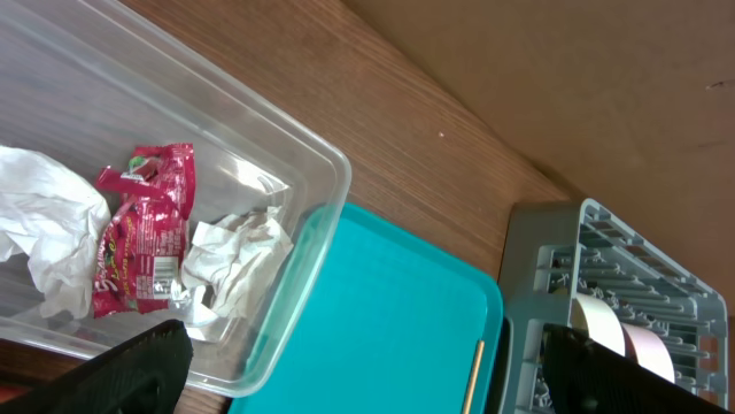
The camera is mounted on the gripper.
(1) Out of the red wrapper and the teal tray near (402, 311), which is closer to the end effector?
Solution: The red wrapper
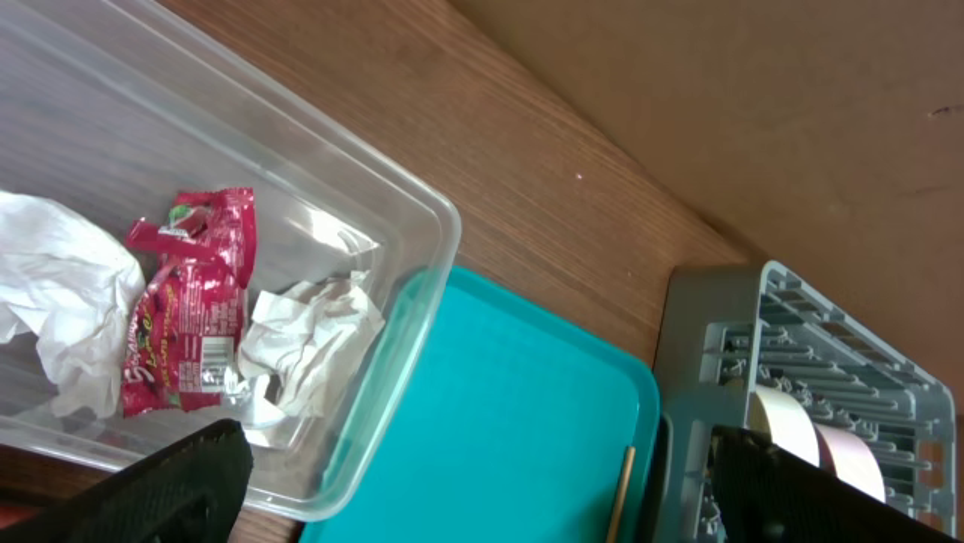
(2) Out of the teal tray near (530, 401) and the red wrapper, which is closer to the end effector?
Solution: The red wrapper
